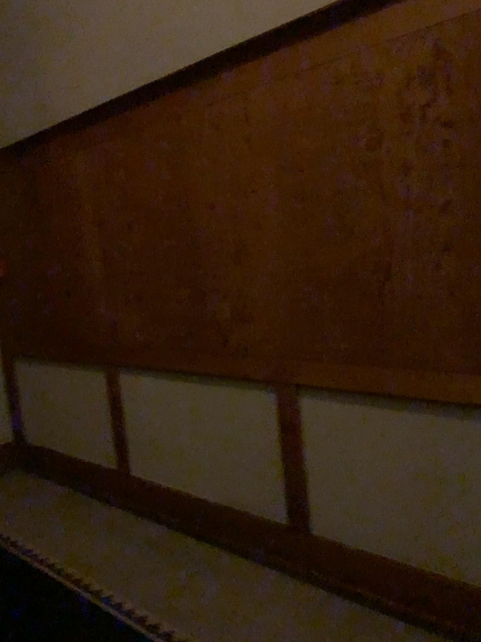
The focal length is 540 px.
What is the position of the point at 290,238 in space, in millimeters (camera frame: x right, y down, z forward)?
(204, -302, 2146)

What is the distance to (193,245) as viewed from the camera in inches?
99.1

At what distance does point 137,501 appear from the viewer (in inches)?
122

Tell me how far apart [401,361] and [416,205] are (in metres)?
0.54

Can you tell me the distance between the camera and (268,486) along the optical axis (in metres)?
2.46

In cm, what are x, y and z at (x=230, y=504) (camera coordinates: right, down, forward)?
(-4, 93, 264)

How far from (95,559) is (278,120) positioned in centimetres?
221

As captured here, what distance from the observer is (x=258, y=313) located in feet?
7.60

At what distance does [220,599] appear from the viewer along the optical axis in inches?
88.7

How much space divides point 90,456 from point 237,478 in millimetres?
1290

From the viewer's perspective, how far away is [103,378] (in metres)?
3.21

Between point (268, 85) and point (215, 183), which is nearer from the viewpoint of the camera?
point (268, 85)

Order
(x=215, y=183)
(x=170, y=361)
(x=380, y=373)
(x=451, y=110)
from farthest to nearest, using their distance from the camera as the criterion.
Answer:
(x=170, y=361) → (x=215, y=183) → (x=380, y=373) → (x=451, y=110)

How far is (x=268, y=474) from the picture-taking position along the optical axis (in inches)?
96.6

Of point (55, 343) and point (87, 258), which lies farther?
point (55, 343)

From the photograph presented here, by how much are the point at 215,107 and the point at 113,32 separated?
865mm

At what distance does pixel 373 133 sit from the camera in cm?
185

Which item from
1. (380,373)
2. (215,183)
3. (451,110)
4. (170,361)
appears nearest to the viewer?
(451,110)

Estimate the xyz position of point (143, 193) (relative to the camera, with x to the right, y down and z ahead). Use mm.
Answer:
(-484, -604, 2691)

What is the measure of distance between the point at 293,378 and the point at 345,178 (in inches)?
33.0

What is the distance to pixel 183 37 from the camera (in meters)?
2.41

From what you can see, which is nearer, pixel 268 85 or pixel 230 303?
pixel 268 85

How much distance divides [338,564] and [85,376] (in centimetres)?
189
